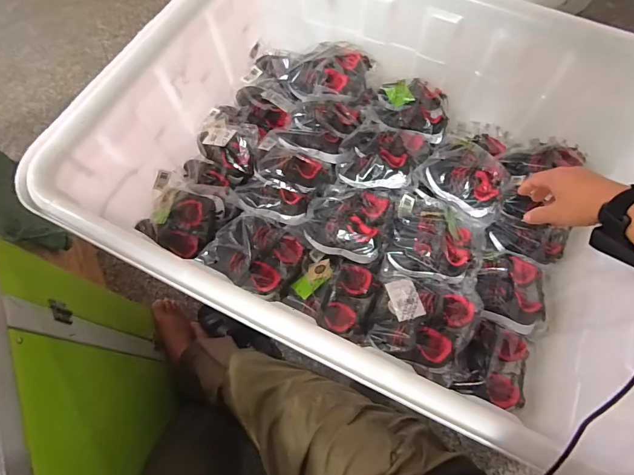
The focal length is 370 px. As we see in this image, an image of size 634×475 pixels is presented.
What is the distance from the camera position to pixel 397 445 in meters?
0.460

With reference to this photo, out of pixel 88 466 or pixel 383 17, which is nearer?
pixel 88 466

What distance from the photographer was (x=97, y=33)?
1.740 metres

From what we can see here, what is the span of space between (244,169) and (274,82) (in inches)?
9.66

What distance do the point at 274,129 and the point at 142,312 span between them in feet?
1.767

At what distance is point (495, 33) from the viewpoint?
721 millimetres

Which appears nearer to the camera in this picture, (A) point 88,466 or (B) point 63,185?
(A) point 88,466

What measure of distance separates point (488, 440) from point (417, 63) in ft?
2.513

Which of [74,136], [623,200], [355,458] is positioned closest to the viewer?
[623,200]

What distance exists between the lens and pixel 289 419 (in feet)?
1.748

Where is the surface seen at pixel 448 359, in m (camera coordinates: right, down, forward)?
(0.221, 0.205, 0.615)

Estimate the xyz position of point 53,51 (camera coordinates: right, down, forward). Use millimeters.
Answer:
(-1131, -800, 1649)

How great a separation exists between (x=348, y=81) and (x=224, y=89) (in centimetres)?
29.3

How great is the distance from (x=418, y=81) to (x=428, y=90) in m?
0.039

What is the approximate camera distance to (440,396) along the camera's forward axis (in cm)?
44.5

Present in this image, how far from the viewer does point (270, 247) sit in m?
0.702

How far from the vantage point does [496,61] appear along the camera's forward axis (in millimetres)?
757

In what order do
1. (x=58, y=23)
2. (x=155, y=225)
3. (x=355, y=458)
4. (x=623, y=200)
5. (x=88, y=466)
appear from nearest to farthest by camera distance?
(x=623, y=200) < (x=355, y=458) < (x=88, y=466) < (x=155, y=225) < (x=58, y=23)

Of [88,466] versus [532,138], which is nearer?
[88,466]

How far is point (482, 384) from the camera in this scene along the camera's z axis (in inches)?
24.26

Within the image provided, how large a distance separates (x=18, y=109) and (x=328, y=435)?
1.777 m

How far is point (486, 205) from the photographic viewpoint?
2.340 feet

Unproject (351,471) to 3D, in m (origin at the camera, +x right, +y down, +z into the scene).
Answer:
(0.042, 0.287, 0.455)
